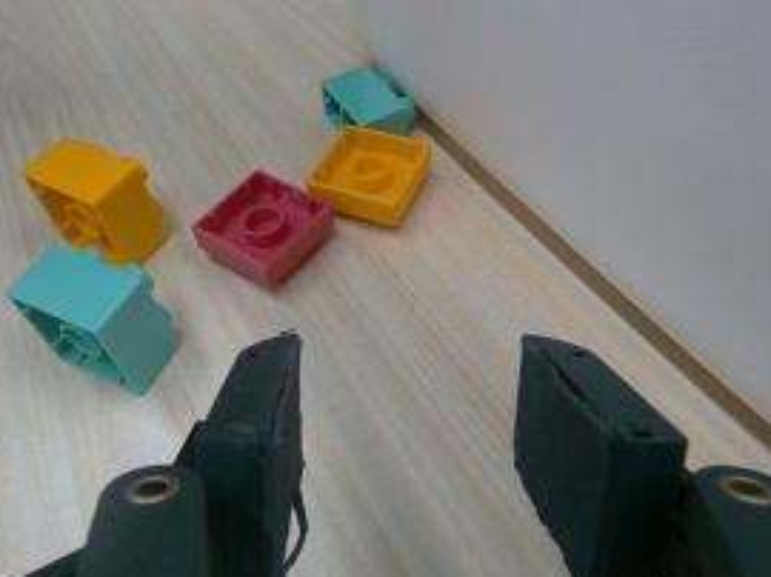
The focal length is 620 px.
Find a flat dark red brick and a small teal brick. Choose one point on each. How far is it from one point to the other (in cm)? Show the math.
Flat dark red brick: pixel (261, 227), depth ≈ 20.0 cm
Small teal brick: pixel (366, 98), depth ≈ 22.1 cm
Gap across the image ≈ 6.1 cm
Depth gap = 22.1 - 20.0 = 2.1 cm
Straight-line distance = sqrt(gap across the image^2 + depth gap^2) = sqrt(6.1^2 + 2.1^2) = 6.5 cm
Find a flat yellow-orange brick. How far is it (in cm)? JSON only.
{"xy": [372, 172], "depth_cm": 20.9}
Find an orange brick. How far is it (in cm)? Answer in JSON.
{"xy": [95, 201], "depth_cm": 17.7}
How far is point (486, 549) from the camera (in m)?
0.144
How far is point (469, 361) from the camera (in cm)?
17.3
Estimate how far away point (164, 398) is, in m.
0.174
